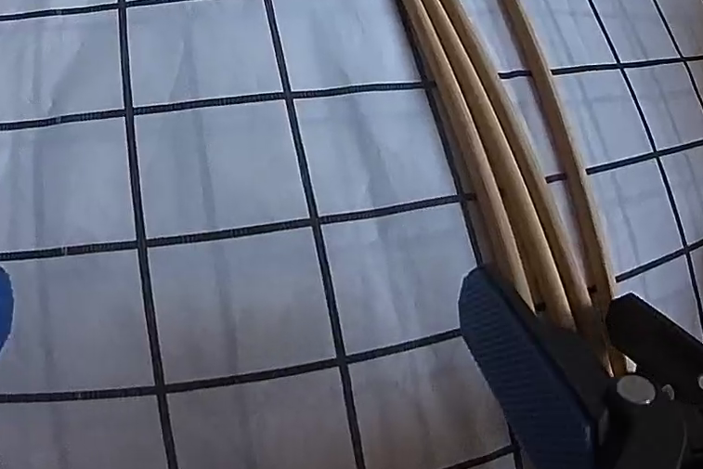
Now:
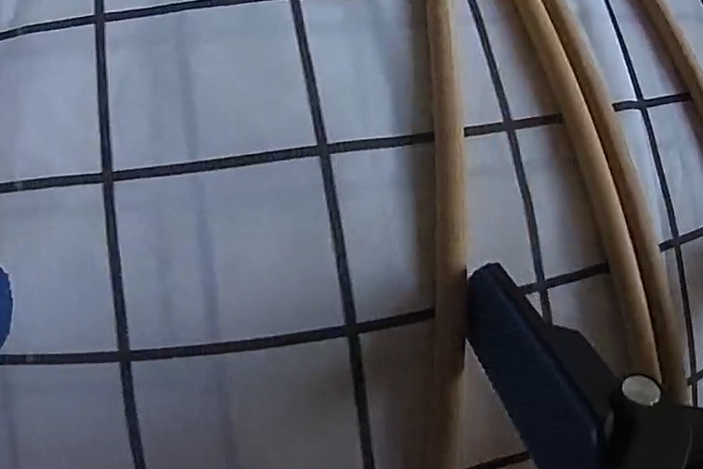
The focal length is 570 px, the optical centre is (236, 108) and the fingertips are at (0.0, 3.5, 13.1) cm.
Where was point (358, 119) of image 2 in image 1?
[342, 196]
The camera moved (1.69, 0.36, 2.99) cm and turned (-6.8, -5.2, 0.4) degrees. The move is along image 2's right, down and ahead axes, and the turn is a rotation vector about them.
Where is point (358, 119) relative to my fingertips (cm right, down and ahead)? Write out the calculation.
In image 1: (342, 196)
Lens distortion: small
Without the rotation = (342, 196) rotated by (6.8, 5.2, -0.4) degrees = (396, 128)
Parallax in x = 396 - 358 = 38 px
Pixels from centre = 396 - 236 = 160 px
Depth = (focal length * move right - pixels from centre * move ahead) / parallax = (570 * 1.69 - 160 * 2.99) / 38 = (963.3 - 478.4) / 38 = 484.9 / 38 = 12.8 cm
Right of the camera = (x - centre x) * depth / focal length = (358 - 236) * 12.8 / 570 = 2.7 cm
Down from the camera = (y - centre y) * depth / focal length = (119 - 108) * 12.8 / 570 = 0.2 cm
From the fingertips = (right, down, depth) - fingertips = (2.7, 0.2, 12.8) - (0.0, 3.5, 13.1) = (2.7, -3.3, -0.3) cm
Would the fingertips close on that exact spot? no
